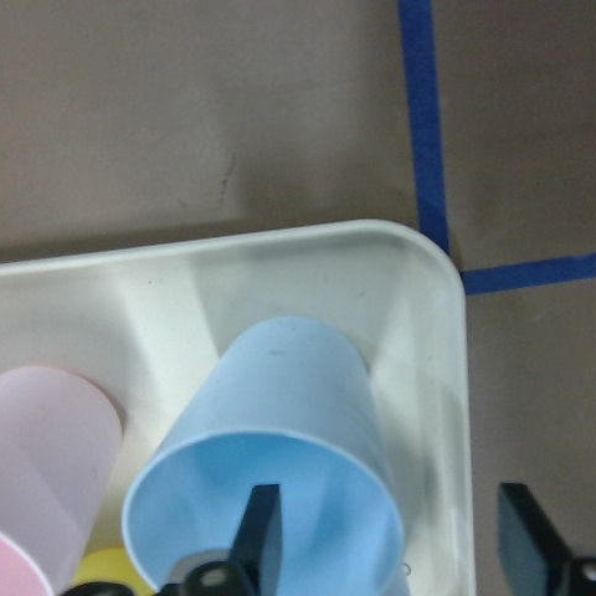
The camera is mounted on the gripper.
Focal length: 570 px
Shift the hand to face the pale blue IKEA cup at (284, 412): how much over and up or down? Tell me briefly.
I'd say 0.030 m to the left and 0.028 m up.
